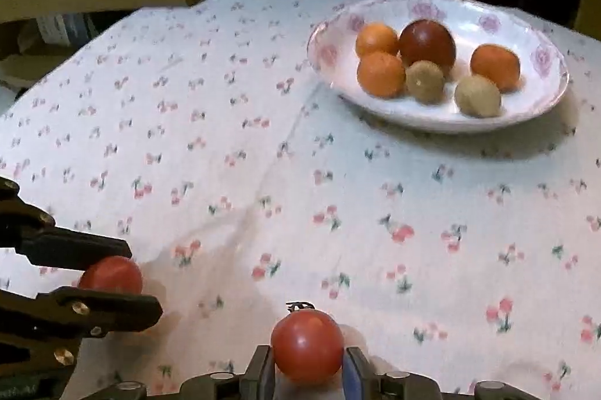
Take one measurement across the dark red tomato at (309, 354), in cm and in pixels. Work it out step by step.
Real size ≈ 2.5 cm
Opposite edges: (300, 310), (316, 383)
Apparent size = sqrt((316 - 300)^2 + (383 - 310)^2) = 75 px
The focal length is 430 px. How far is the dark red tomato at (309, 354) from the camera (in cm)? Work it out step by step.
Distance = focal length * real size / apparent size = 430 * 2.5 / 75 = 14.3 cm
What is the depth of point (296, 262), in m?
0.206
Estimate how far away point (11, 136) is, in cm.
30.4
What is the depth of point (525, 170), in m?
0.227
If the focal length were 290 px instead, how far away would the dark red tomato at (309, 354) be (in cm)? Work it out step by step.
Distance = focal length * real size / apparent size = 290 * 2.5 / 75 = 9.7 cm
